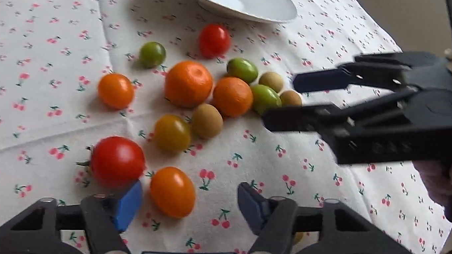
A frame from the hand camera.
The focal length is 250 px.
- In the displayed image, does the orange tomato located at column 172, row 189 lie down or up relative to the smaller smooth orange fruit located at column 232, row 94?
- Down.
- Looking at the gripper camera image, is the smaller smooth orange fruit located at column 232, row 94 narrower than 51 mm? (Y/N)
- Y.
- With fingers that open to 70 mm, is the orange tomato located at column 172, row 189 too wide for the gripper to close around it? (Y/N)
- N.
